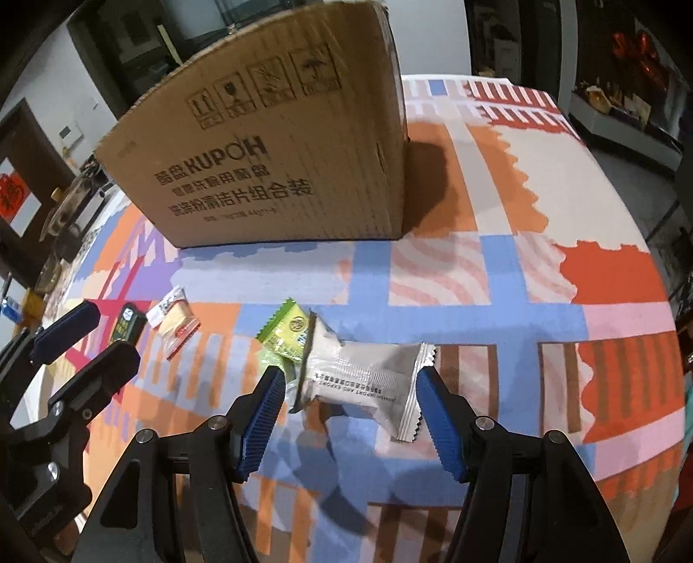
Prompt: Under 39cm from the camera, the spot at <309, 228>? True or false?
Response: True

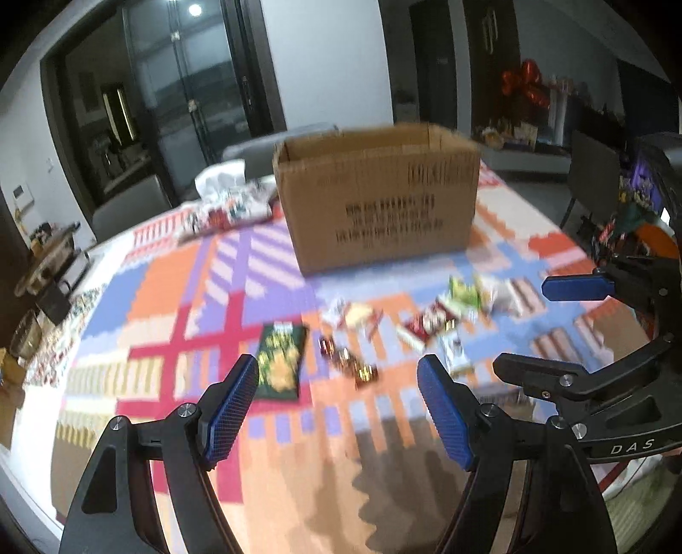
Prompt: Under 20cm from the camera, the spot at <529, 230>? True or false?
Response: False

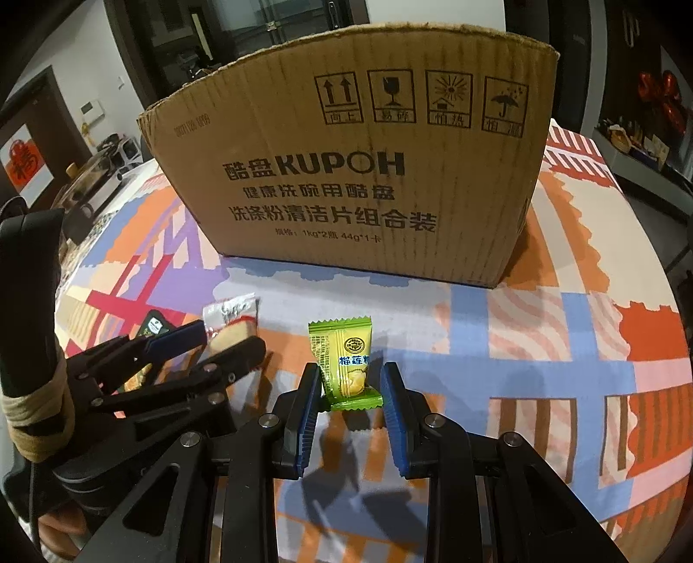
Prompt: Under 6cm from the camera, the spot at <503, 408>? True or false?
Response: False

